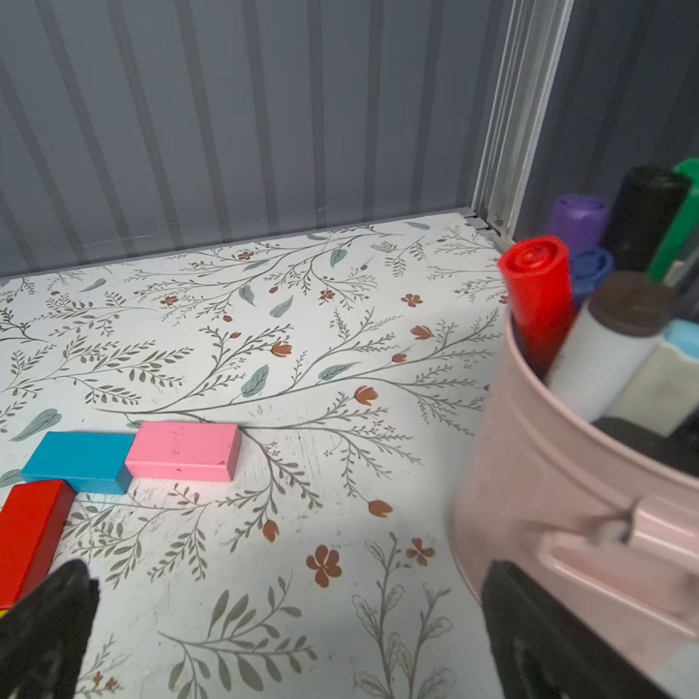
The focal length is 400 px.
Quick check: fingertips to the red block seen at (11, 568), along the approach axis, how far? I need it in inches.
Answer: 2.5 in
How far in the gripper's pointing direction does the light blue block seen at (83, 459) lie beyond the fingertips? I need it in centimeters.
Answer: 12.0 cm
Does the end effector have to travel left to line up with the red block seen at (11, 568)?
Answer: yes
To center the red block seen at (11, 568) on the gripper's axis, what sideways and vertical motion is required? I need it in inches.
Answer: left by 5.2 in, down by 3.2 in
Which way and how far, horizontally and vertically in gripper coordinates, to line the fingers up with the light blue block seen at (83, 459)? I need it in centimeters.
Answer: left by 12.2 cm, down by 6.7 cm
